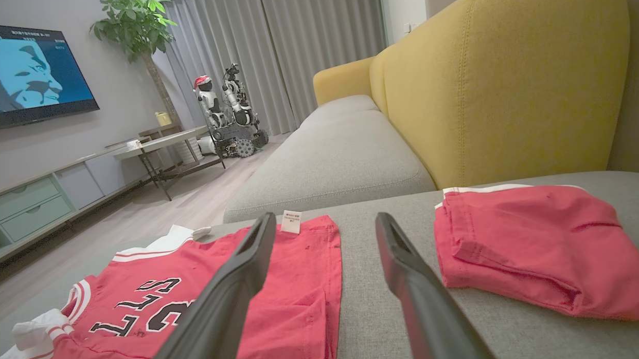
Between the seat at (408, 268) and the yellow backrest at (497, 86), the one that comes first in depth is the seat.
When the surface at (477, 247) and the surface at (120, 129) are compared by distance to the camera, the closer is the surface at (477, 247).
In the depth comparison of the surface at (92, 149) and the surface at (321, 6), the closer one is the surface at (92, 149).
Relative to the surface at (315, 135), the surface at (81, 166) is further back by 33.0 inches.
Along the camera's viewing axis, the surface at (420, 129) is 28.1 inches out.
